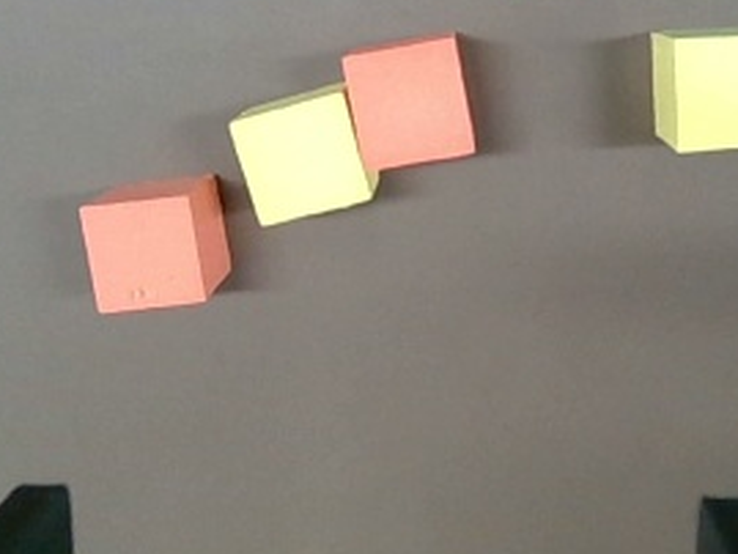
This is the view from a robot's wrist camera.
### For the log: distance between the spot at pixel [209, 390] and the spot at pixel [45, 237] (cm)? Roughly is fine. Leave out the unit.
13

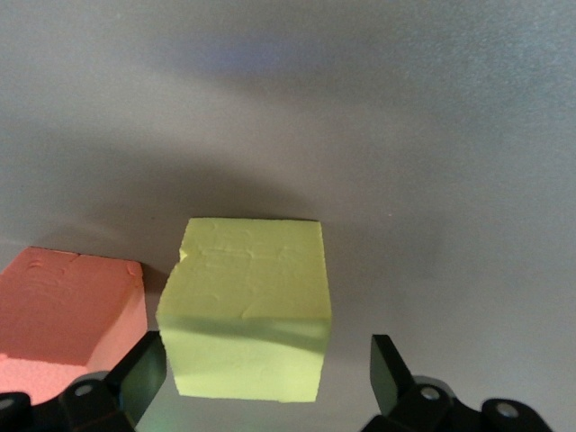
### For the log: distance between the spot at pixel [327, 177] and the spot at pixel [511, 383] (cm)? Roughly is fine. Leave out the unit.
23

